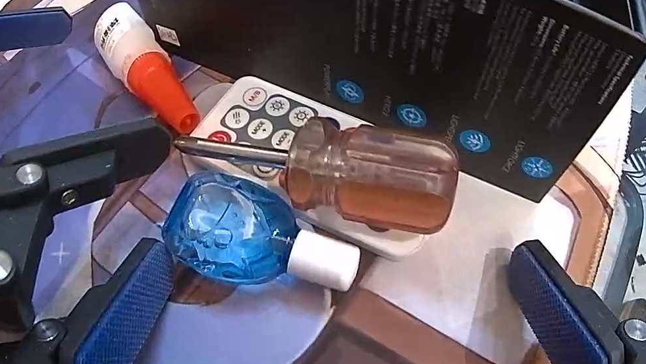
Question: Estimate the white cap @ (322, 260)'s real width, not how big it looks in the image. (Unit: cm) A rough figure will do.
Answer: 2 cm

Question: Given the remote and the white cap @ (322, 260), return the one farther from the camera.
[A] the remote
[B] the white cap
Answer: A

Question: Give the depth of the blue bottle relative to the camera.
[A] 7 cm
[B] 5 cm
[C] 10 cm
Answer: C

